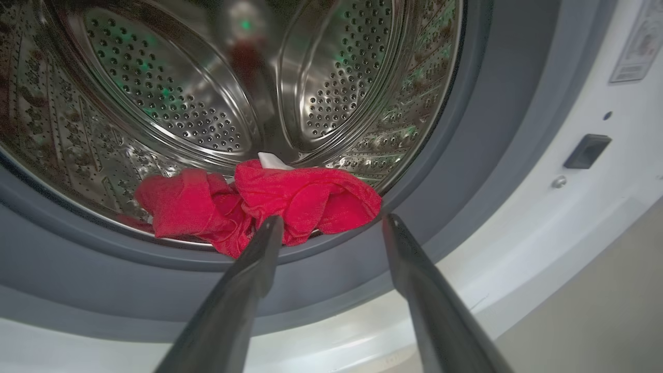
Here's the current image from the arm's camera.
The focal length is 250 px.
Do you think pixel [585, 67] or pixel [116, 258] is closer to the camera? Pixel [585, 67].
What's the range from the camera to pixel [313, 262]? About 23.9 cm.
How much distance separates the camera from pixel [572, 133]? About 15.4 cm.
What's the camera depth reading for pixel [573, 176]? About 17.4 cm.
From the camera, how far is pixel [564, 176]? About 17.5 cm.
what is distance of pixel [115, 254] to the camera About 19.7 cm.
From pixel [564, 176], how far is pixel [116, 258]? About 34.9 cm.
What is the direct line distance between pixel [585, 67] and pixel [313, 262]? About 23.5 cm.
